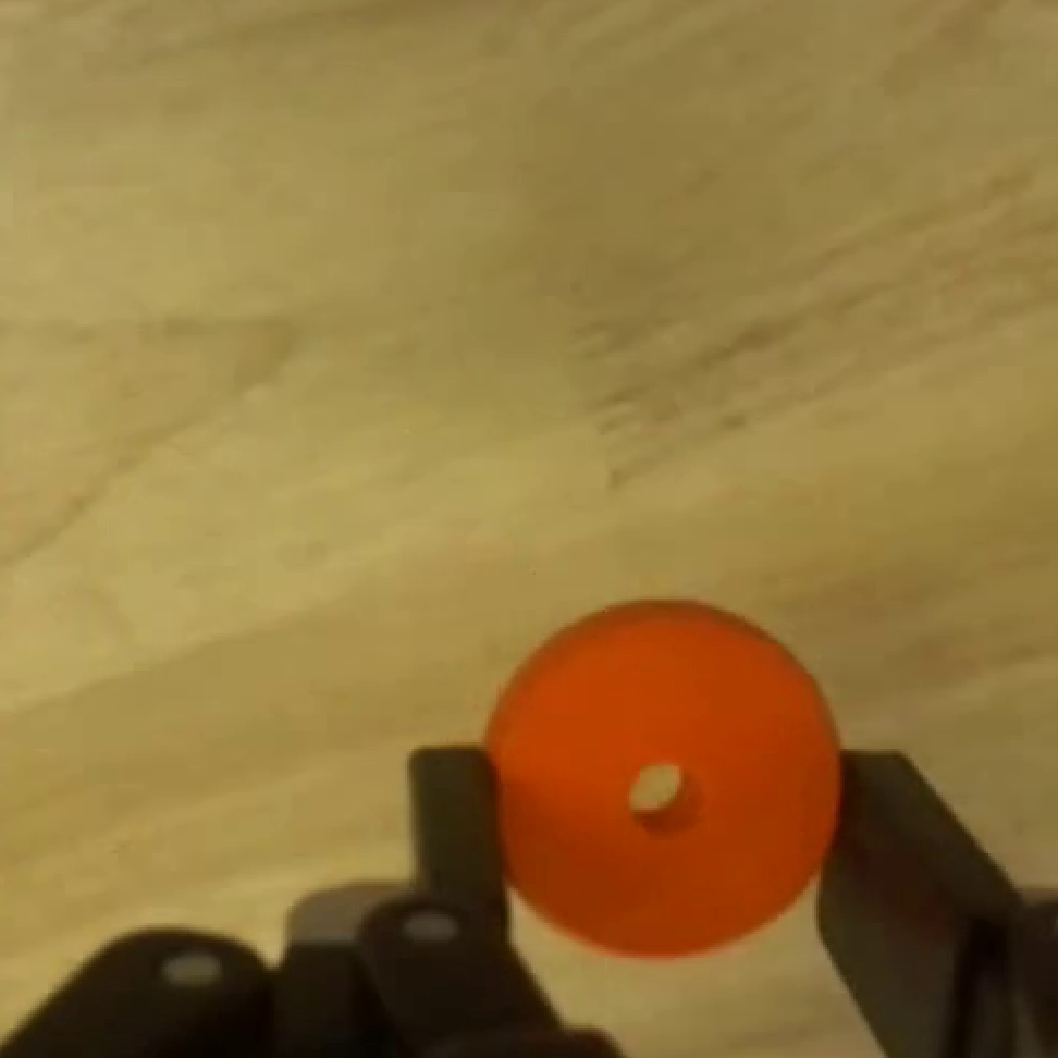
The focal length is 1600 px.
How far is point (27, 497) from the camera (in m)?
0.22
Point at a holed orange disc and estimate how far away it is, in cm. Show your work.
Pixel: (667, 752)
Edge pixels: (641, 604), (695, 953)
Apparent size = sqrt((695 - 641)^2 + (953 - 604)^2) = 353 px
True size ≈ 3.6 cm
Depth = focal length * true size / apparent size = 1600 * 3.6 / 353 = 16.3 cm
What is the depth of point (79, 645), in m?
0.23
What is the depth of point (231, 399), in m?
0.21
